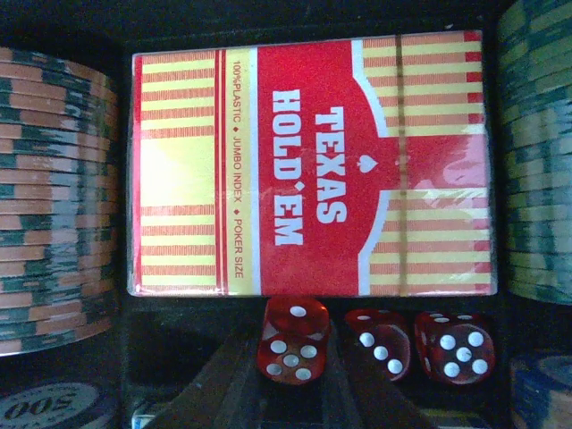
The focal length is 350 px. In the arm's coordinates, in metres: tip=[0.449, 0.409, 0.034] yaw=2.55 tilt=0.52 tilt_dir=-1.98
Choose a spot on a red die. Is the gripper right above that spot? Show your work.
Red die: pixel (456, 349)
Going straight down, the gripper lands at: (290, 338)
Offset right in the image ≈ 0.042 m
Offset up in the image ≈ 0.000 m
Image right, in the arm's axes = (cos(yaw), sin(yaw)) = (cos(2.55), sin(2.55)) = (-0.830, 0.558)
Image up, in the arm's axes = (-sin(yaw), cos(yaw)) = (-0.558, -0.830)
Move = offset right · image right + offset up · image up = 0.042 · (-0.830, 0.558) + 0.000 · (-0.558, -0.830) = (-0.035, 0.023) m
New position = tip + move = (0.449, 0.409) + (-0.035, 0.023) = (0.414, 0.432) m
Length of the move = √((-0.035)² + 0.023²) = 0.042 m
Lined up (within 0.02 m)? 0.042 ≥ 0.02, so no
